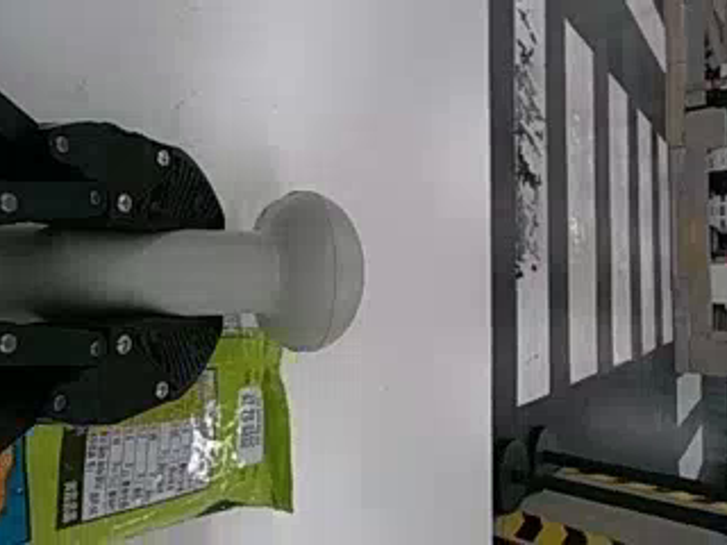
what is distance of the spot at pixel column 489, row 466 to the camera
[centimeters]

Around 55.2 centimeters.

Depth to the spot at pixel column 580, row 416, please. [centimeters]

Approximately 304.8 centimeters.

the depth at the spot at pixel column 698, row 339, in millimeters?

That's 5554 millimeters.

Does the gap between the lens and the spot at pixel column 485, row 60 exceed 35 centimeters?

yes

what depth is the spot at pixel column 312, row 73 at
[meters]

Depth: 0.369 meters.

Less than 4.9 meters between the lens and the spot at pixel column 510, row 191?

yes

